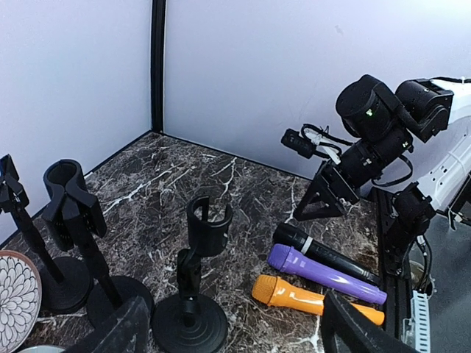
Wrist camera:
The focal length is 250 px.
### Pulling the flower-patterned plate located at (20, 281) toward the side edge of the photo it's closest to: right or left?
left

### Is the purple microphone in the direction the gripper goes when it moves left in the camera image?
no

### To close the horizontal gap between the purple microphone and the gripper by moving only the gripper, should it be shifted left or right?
right

